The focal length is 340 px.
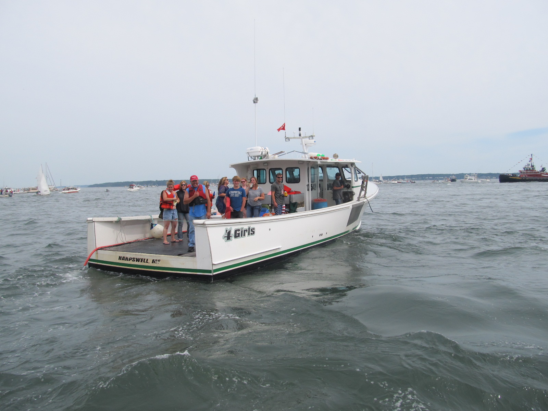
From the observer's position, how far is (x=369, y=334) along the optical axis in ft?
13.4

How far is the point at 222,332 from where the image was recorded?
13.6 ft

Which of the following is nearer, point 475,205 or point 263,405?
point 263,405

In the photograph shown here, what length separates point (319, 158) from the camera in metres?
10.2

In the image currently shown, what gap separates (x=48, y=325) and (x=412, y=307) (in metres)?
4.97

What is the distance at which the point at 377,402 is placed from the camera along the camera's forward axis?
2805mm

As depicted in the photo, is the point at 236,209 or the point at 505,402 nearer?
the point at 505,402

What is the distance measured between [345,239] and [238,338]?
758 cm

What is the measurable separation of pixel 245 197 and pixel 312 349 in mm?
4270

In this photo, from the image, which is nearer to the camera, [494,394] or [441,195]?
[494,394]

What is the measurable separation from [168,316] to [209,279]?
1.62m

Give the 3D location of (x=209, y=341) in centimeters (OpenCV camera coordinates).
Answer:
(-73, 154, 389)

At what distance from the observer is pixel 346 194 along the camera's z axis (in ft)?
38.3

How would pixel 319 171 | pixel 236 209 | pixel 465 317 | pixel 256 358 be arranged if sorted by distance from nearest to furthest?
pixel 256 358 → pixel 465 317 → pixel 236 209 → pixel 319 171

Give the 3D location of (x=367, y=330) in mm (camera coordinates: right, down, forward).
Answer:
(1137, 1525, 4191)

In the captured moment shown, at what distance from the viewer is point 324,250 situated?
9367 millimetres

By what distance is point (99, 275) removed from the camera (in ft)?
23.1

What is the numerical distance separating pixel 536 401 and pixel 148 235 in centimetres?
815

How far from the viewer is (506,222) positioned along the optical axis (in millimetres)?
14383

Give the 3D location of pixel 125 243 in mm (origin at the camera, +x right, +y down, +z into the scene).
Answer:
(-3518, 891, 8172)

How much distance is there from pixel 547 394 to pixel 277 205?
21.2 feet

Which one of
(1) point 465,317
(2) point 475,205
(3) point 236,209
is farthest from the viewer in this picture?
(2) point 475,205

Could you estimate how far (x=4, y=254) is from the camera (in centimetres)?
966
